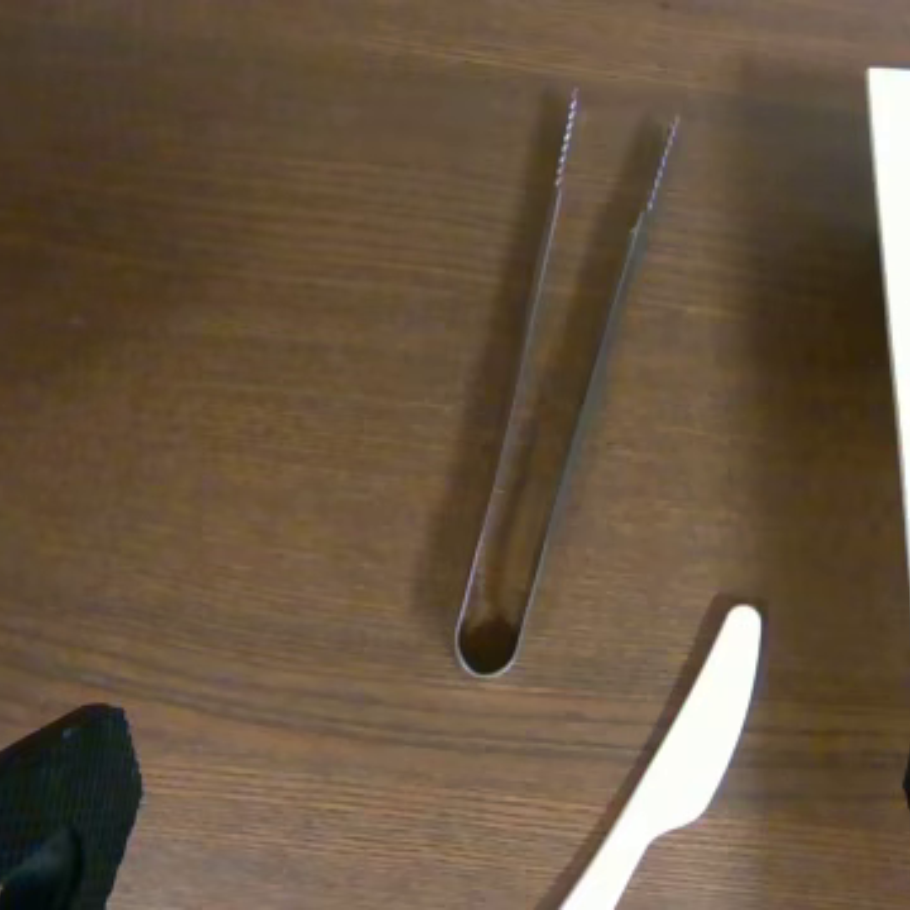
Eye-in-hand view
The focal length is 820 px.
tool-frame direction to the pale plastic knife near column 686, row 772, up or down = down
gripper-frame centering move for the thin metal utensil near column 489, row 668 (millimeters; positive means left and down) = 13, 116
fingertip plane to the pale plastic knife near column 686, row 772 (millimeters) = 128
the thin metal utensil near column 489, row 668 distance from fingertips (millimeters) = 190
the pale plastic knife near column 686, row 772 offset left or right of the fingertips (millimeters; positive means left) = -53
